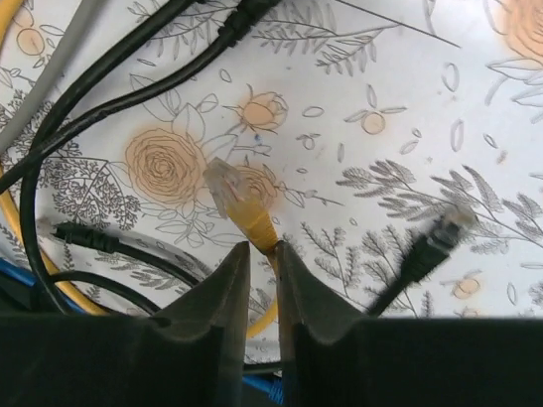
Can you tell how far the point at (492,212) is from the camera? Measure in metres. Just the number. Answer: 0.176
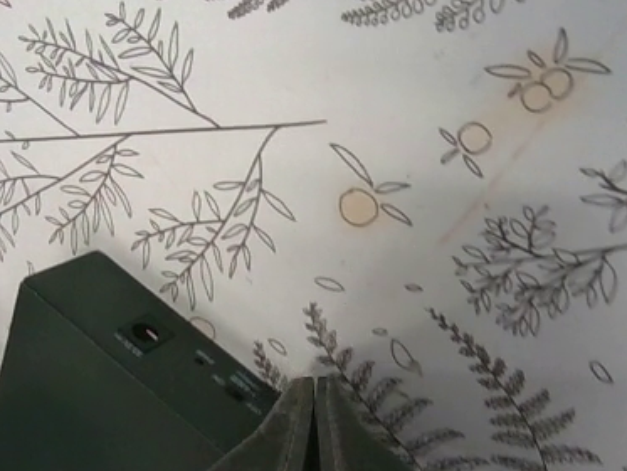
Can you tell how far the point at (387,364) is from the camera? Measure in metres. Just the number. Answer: 0.144
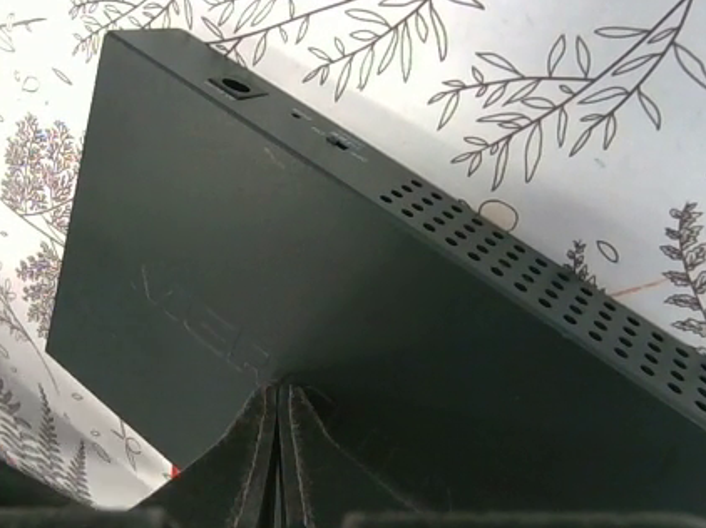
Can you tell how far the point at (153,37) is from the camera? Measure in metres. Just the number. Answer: 0.149
